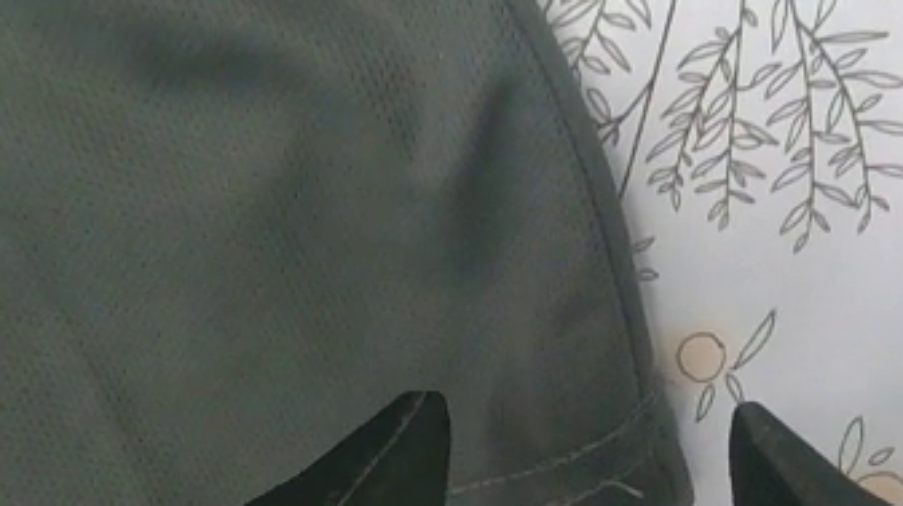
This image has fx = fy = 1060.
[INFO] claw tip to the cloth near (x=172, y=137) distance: 77mm
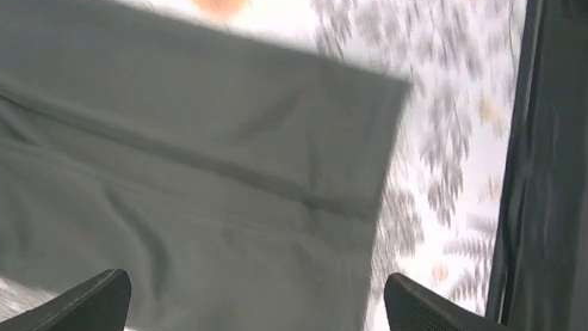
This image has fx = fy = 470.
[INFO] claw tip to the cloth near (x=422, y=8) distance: 309mm
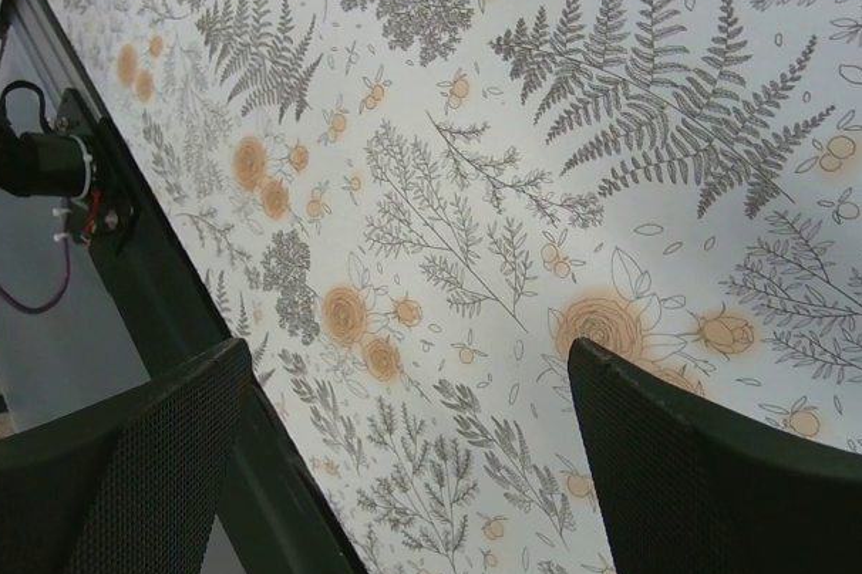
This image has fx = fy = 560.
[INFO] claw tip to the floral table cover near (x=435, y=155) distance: 196mm
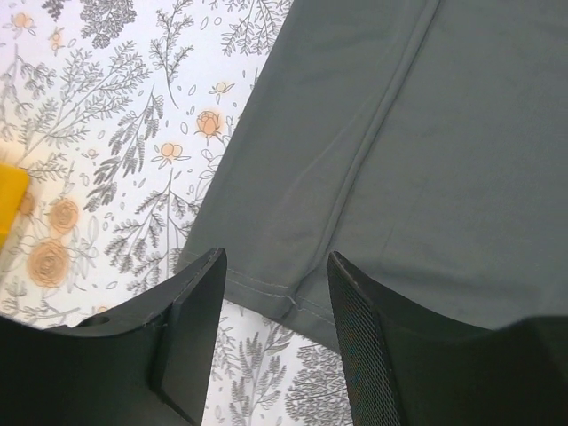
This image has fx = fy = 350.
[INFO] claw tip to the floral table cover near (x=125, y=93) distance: 216mm
